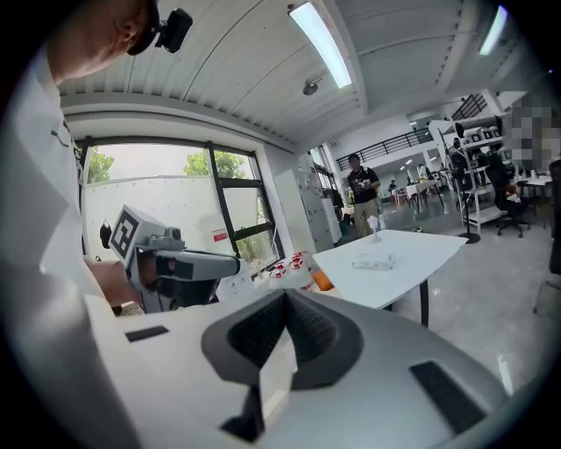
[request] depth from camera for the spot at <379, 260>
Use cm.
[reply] 51.2
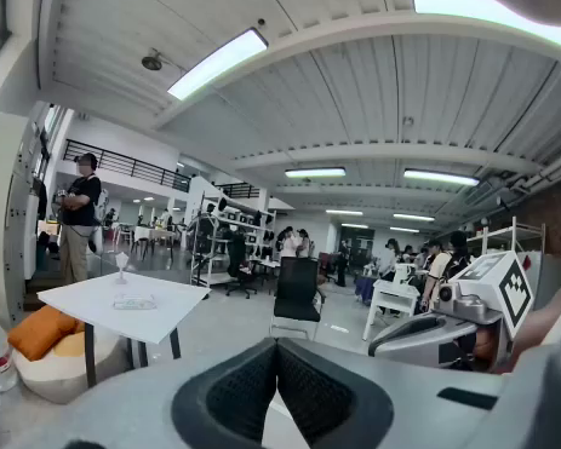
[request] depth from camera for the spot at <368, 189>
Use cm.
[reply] 448.4
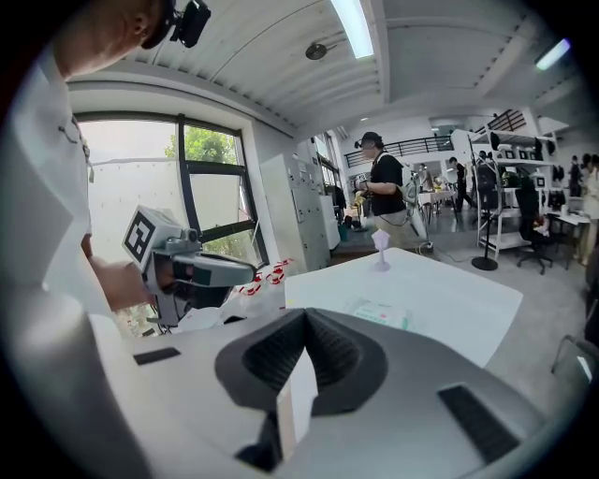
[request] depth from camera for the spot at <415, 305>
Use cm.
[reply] 34.3
